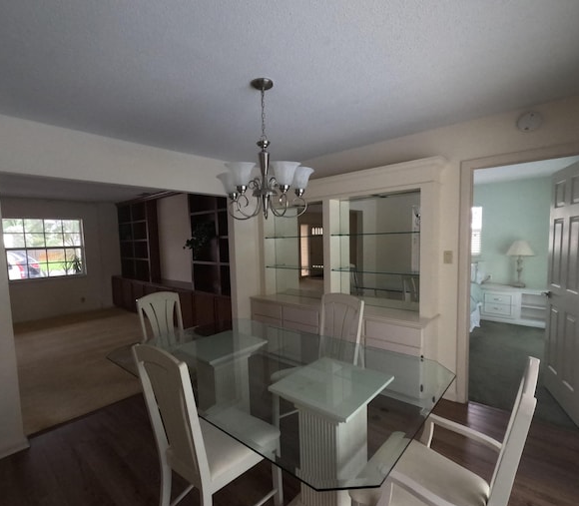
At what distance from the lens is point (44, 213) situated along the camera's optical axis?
5781mm

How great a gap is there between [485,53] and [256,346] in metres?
2.26

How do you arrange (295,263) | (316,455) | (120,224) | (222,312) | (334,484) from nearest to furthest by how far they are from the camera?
(334,484)
(316,455)
(295,263)
(222,312)
(120,224)

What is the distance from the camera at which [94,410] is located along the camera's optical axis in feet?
8.31

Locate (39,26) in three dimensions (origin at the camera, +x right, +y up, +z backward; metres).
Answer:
(-1.00, 0.91, -1.21)

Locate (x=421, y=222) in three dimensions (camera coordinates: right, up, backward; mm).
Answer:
(1077, 249, -2543)

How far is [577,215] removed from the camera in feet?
7.71

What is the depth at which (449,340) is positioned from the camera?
8.52ft

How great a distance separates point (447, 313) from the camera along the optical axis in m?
2.60

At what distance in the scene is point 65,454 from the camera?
2.00 meters

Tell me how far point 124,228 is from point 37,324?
2465 mm

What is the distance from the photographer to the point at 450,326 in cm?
259

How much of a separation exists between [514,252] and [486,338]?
4.76ft

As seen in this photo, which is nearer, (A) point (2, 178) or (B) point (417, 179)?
(B) point (417, 179)

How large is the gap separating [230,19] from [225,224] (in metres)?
3.39

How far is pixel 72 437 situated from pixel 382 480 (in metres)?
2.33

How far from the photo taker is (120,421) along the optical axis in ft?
7.79

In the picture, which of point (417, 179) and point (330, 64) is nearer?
point (330, 64)

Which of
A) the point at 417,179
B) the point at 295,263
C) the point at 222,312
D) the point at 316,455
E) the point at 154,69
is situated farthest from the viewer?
the point at 222,312

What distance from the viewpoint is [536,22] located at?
1.33 metres

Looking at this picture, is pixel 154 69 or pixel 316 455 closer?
pixel 316 455

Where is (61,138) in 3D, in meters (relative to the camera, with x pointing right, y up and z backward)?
(-1.70, 0.85, -2.24)

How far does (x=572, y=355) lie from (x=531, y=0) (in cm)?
242
